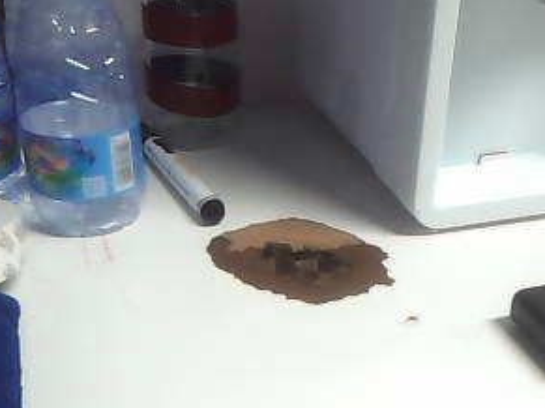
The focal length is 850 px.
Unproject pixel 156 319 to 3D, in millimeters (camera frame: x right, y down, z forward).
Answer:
(-57, 57, 416)

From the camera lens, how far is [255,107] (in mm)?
665

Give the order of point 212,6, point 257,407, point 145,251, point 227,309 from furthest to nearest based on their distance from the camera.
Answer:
point 212,6, point 145,251, point 227,309, point 257,407

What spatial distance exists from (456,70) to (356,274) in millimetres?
136

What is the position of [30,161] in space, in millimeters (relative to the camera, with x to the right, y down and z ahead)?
(-135, -23, 484)

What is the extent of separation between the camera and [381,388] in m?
0.365

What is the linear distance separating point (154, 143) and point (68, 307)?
18.1 cm

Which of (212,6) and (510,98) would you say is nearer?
(510,98)

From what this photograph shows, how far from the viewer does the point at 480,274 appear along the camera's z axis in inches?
17.64

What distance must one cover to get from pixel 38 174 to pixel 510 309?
0.267 m

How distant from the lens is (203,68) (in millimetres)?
584

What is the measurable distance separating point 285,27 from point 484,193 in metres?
0.240

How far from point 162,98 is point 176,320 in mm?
224

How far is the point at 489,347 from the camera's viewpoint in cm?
39.0

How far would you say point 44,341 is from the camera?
40.2 centimetres

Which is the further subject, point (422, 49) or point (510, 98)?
point (510, 98)

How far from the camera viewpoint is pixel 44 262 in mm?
469

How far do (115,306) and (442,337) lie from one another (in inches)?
6.44

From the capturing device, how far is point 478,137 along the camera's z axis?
1.714 ft

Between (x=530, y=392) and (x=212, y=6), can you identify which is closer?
(x=530, y=392)

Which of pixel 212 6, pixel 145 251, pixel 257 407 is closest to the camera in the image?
pixel 257 407

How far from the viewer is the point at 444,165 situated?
52.5cm

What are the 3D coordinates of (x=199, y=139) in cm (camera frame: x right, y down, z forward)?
(-5.1, -4.5, 60.3)
